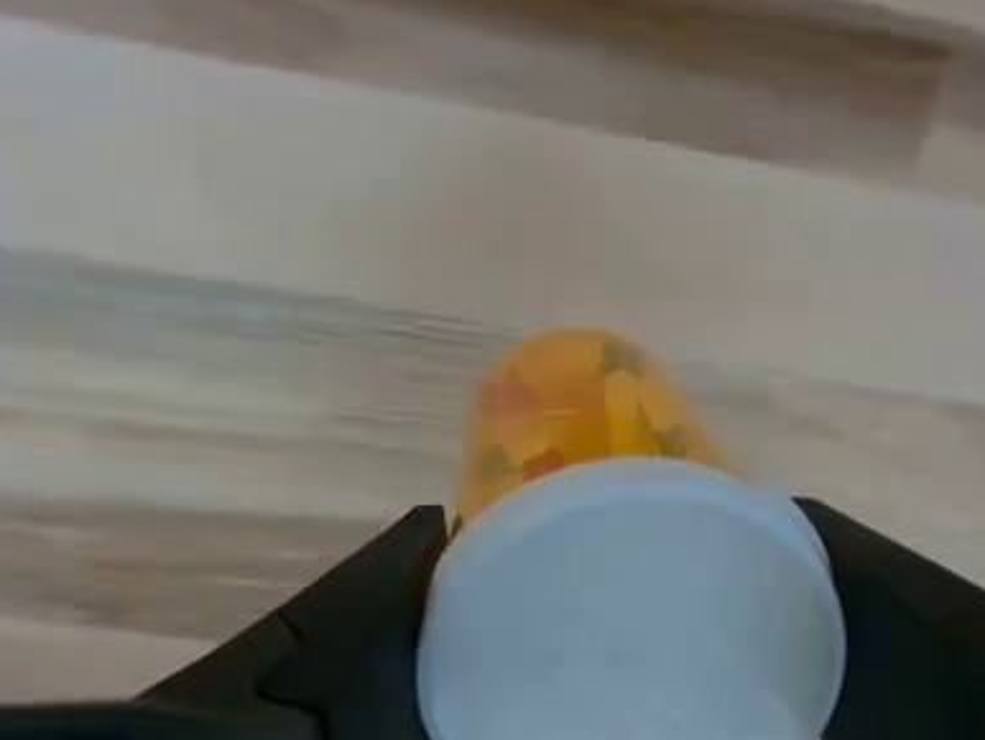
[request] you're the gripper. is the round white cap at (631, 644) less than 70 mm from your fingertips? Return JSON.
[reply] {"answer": true}
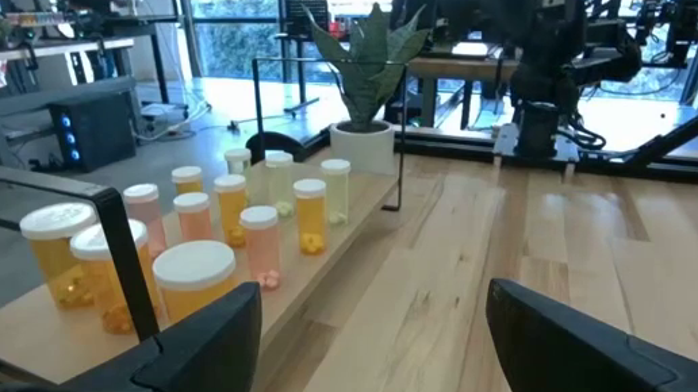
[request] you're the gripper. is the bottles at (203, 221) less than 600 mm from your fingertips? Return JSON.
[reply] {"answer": true}
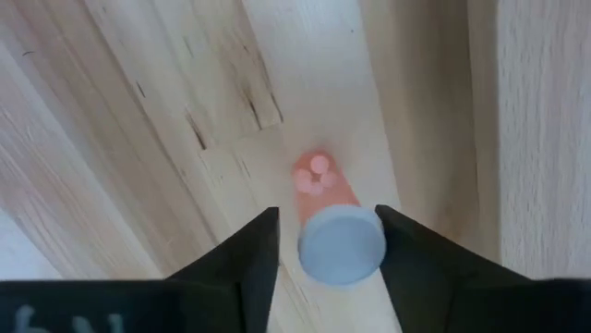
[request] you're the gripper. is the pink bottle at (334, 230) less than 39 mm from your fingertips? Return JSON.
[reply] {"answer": true}
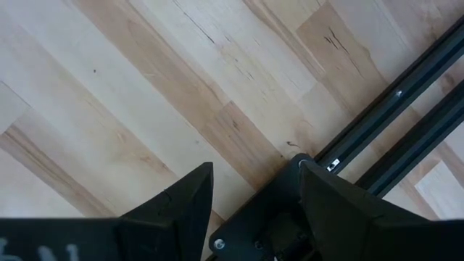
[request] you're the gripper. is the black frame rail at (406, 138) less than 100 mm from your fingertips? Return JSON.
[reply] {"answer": false}
